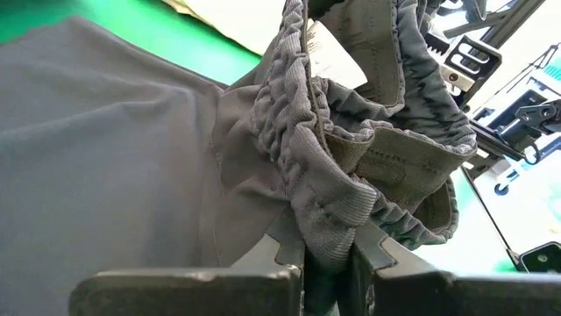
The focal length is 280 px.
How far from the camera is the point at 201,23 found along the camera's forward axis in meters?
0.46

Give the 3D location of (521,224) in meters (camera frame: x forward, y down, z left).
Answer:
(2.563, 0.580, -2.176)

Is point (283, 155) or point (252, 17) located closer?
point (283, 155)

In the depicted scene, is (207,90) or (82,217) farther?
(207,90)

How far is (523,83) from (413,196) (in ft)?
10.81

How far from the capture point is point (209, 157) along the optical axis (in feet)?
0.79

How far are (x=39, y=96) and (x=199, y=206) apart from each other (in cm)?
14.5

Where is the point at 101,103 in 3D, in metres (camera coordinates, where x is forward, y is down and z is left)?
(0.228, -0.047, 0.148)

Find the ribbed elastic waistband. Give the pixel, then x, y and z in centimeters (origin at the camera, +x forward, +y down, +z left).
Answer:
[331,230], at (7.3, 1.8, -1.2)

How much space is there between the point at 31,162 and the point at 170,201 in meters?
0.09

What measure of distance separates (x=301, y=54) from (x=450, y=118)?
0.09 meters

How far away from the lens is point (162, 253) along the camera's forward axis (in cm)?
17.7

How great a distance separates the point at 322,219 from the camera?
7.4cm

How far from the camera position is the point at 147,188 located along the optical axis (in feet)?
0.65

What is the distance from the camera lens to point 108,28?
329 mm

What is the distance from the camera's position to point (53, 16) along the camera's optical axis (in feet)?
0.98

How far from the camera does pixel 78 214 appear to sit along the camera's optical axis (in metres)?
0.17

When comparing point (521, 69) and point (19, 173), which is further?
point (521, 69)
